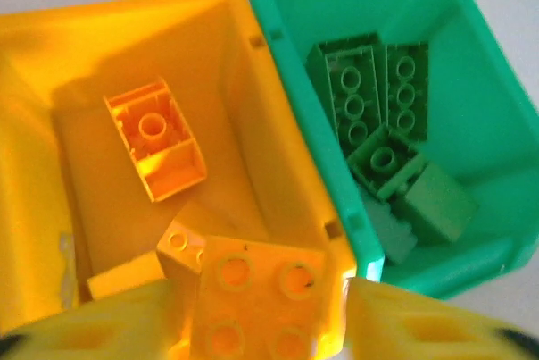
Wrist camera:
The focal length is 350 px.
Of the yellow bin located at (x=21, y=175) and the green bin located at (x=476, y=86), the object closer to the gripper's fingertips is the yellow bin.
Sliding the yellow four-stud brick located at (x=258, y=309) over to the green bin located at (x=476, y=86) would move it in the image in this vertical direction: up.
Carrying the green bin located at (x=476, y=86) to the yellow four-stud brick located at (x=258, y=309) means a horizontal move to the left in the frame.
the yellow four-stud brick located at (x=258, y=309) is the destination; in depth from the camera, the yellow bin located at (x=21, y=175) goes closer
